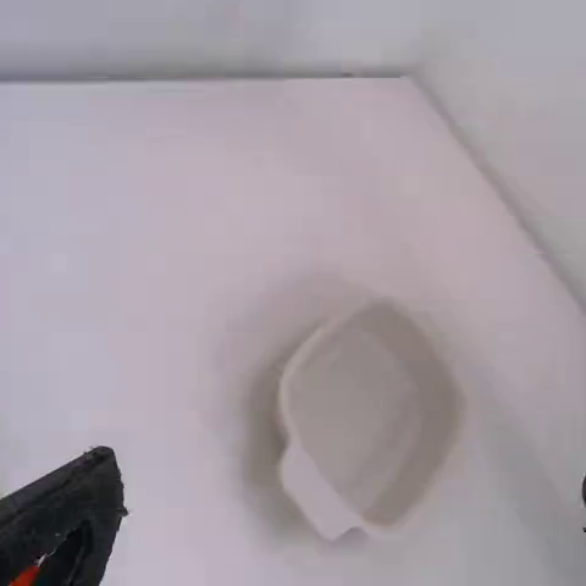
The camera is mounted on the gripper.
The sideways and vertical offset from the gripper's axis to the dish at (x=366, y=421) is 11 mm to the right and 189 mm down.
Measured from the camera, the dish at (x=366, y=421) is 388 mm away.
